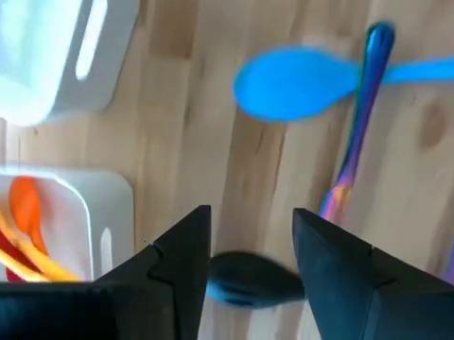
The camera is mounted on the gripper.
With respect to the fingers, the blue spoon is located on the right.
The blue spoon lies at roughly 239 mm from the camera.
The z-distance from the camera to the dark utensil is 264 mm.
